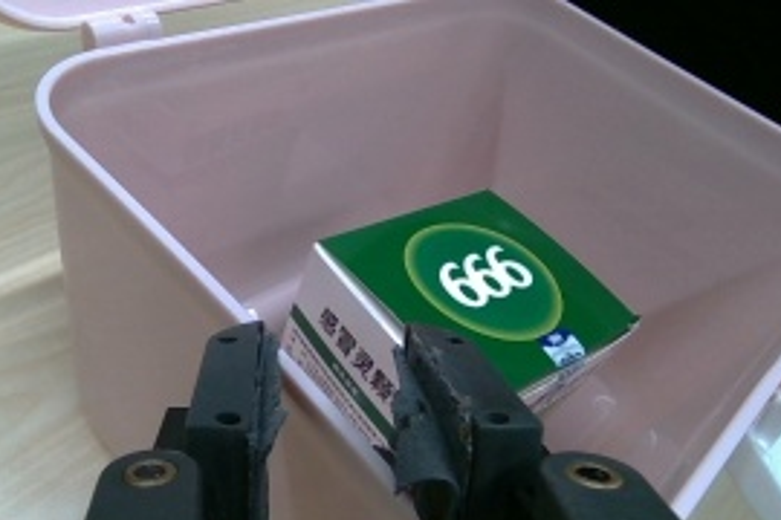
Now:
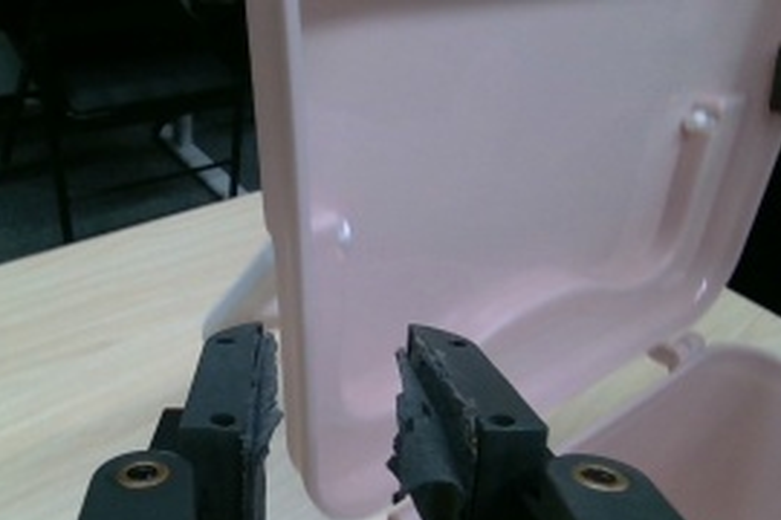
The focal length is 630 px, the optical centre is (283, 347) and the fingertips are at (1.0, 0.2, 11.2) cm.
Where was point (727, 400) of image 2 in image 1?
[474, 40]
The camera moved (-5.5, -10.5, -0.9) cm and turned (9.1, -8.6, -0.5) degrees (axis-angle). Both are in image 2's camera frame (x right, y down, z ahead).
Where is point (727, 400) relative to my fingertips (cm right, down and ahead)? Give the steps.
In image 1: (474, 40)
Lens distortion: small
Without the rotation = (474, 40) rotated by (-9.1, 8.6, 0.5) degrees = (569, 144)
Shift in y = 144 − 400 = -256 px
Pixels from centre = 144 − 347 = -203 px
Depth = (focal length × move down − pixels from centre × move ahead) ÷ shift = (630 × (-10.5) − (-203) × (-0.9)) ÷ (-256) = (-6615 − 182.7) ÷ (-256) = -6797.7 ÷ (-256) = 26.6 cm
Right of the camera ≈ 18.9 cm
Down from the camera ≈ 2.3 cm
Offset = (right, down, depth) − fingertips = (18.9, 2.3, 26.6) − (1.0, 0.2, 11.2) = (17.9, 2.1, 15.4) cm
Between the fingers? no
